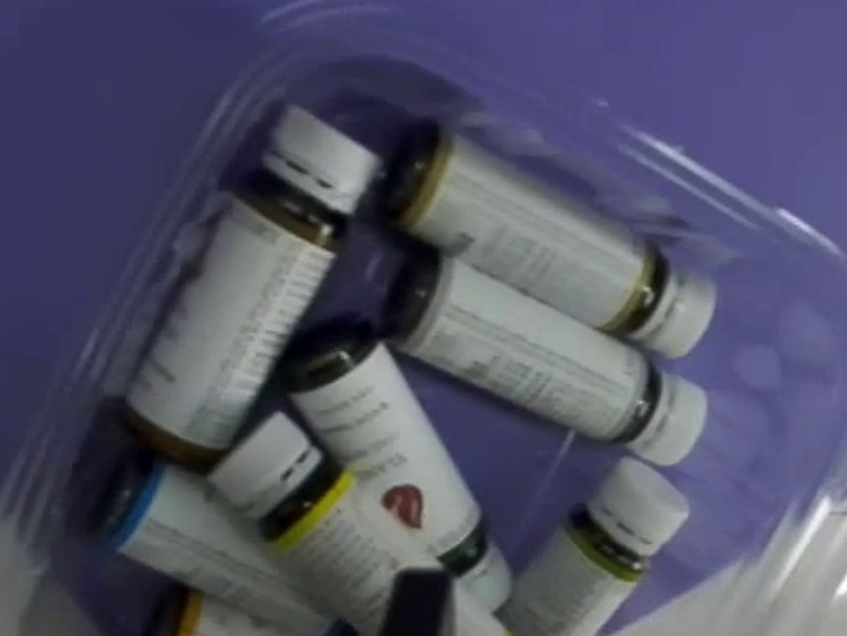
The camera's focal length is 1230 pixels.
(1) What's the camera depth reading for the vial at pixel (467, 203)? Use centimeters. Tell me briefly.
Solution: Looks like 25.8 cm.
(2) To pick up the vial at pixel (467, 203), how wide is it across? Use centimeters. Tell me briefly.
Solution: 2.3 cm
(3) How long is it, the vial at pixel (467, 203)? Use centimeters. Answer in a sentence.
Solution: I make the vial at pixel (467, 203) about 8.2 cm.
